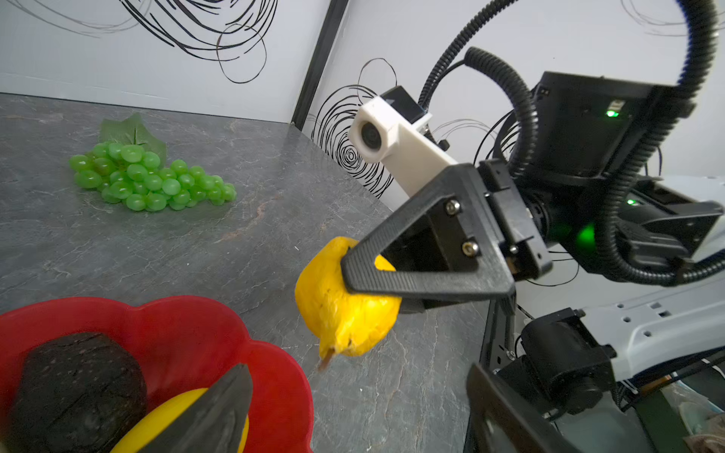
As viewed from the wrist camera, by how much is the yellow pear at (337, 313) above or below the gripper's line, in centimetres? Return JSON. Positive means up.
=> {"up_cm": 1.1}
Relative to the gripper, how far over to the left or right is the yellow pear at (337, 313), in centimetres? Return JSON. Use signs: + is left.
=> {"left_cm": 0.9}
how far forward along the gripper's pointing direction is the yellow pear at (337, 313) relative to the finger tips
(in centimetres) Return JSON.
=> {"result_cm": 1.9}
